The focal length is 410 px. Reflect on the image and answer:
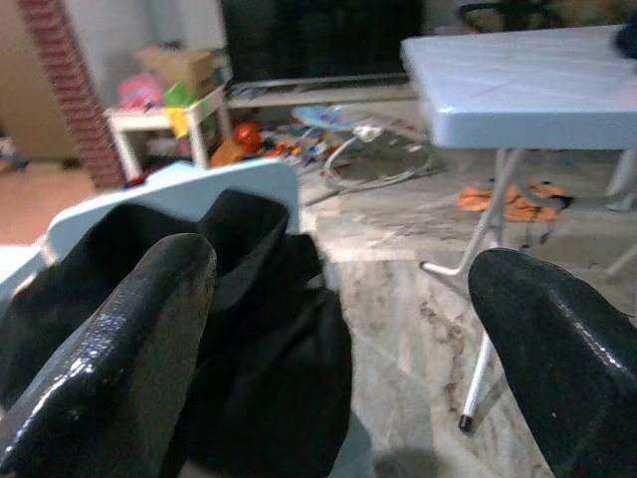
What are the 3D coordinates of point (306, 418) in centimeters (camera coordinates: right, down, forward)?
(-1.5, 17.0, 37.7)

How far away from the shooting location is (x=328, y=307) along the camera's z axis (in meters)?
0.42

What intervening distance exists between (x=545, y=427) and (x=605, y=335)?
0.075 ft

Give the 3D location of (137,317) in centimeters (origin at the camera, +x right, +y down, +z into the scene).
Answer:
(-2.9, 1.3, 6.4)

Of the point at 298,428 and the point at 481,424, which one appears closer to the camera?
the point at 298,428

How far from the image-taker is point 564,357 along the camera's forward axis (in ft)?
0.22

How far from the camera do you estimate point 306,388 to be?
0.36 m

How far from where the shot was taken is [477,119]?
0.44 meters

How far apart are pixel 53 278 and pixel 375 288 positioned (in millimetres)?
1057

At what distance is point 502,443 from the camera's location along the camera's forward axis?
0.88m

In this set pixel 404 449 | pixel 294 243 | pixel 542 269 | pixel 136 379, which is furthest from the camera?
pixel 404 449

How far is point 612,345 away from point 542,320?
1.4 centimetres

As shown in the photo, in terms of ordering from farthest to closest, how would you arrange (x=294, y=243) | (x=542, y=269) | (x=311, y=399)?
1. (x=294, y=243)
2. (x=311, y=399)
3. (x=542, y=269)

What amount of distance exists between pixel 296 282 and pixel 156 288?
35.0cm

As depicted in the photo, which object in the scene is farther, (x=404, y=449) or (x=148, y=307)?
(x=404, y=449)

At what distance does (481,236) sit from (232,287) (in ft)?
2.62

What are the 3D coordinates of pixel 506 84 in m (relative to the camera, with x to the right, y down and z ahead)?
(0.249, -0.208, 0.540)

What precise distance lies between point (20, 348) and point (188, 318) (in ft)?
1.18

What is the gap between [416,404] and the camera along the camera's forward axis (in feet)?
3.19

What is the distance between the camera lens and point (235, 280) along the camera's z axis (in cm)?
34.9

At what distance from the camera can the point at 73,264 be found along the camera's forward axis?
378 mm

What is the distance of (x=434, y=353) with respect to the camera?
3.603ft

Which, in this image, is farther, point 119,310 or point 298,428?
point 298,428
